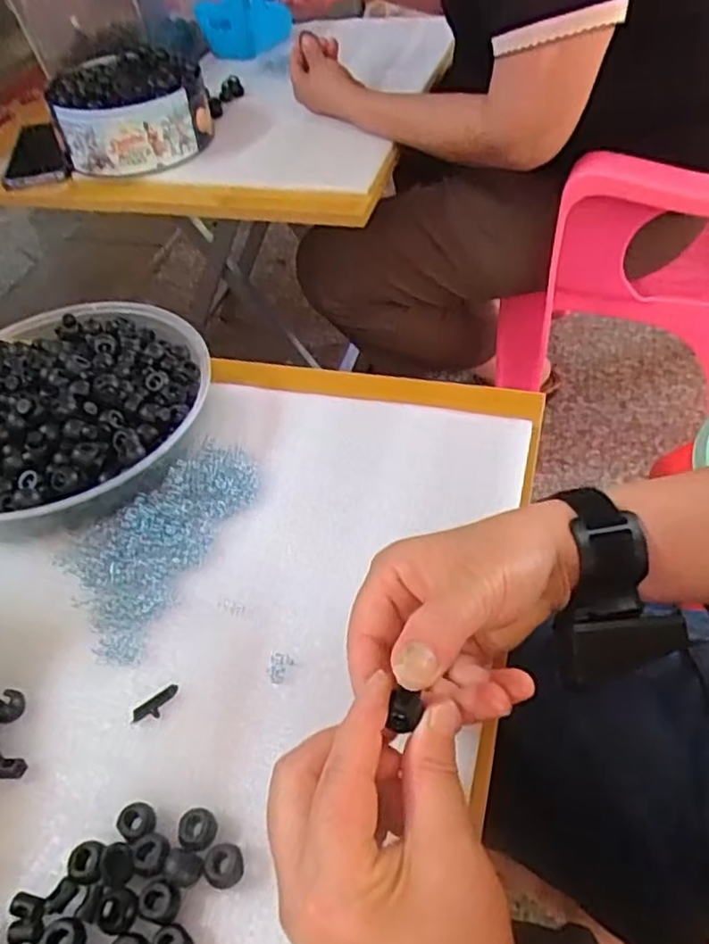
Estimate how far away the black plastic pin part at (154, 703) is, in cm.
37.9
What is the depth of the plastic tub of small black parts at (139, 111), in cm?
85.5
